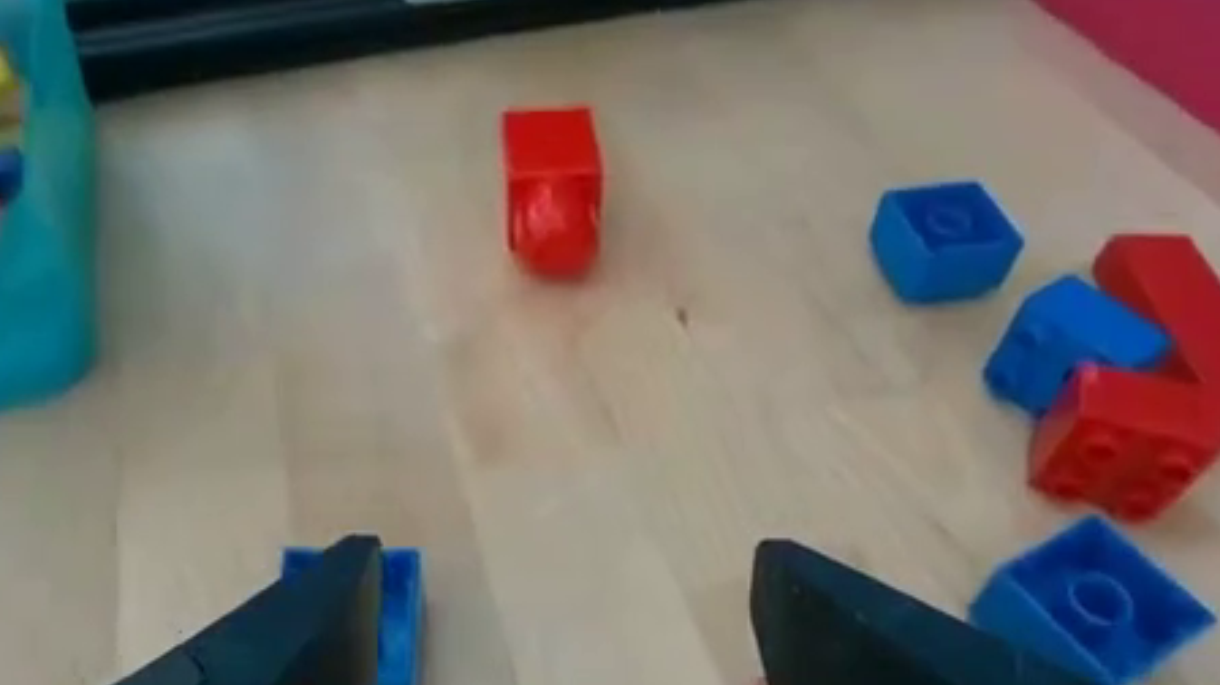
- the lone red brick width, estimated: 0.030 metres
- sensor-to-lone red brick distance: 0.279 metres
